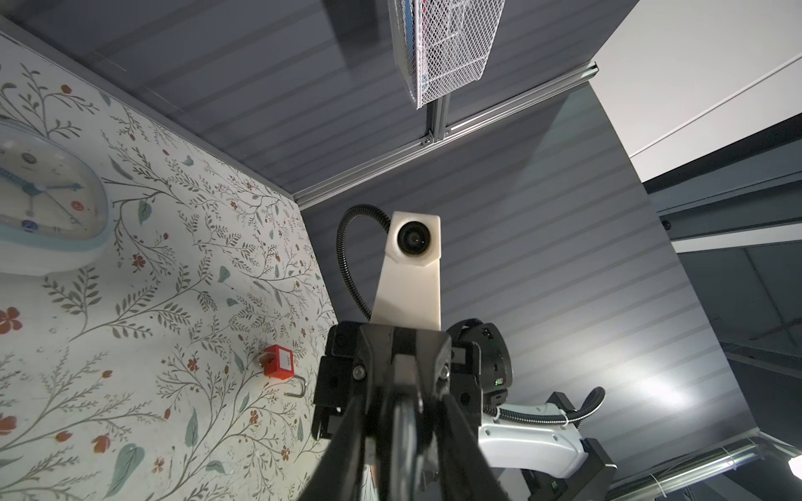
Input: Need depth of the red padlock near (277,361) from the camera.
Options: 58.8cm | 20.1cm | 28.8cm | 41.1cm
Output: 41.1cm
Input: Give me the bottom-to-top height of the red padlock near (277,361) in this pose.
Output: 2.2cm
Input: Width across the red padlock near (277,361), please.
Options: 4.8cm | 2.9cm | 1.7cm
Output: 4.8cm
